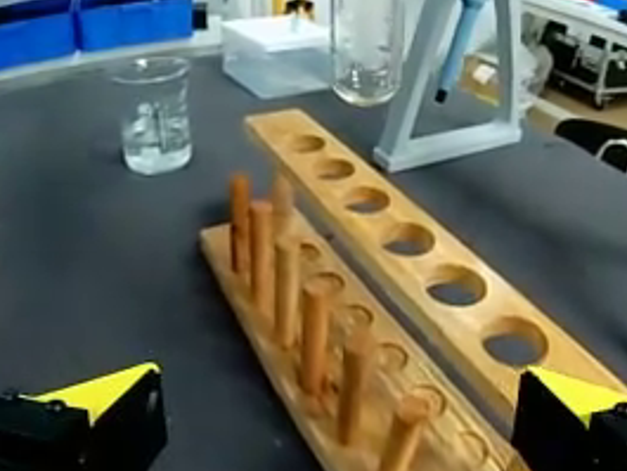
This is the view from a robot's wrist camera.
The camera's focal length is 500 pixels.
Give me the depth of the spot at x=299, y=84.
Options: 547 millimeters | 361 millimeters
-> 547 millimeters
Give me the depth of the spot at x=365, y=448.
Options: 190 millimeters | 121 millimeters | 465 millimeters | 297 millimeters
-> 190 millimeters
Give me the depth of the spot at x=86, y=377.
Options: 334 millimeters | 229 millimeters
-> 229 millimeters
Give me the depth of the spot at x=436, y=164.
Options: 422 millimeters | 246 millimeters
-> 422 millimeters
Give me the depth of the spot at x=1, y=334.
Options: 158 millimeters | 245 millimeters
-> 245 millimeters
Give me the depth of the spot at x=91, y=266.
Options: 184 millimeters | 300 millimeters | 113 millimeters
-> 300 millimeters
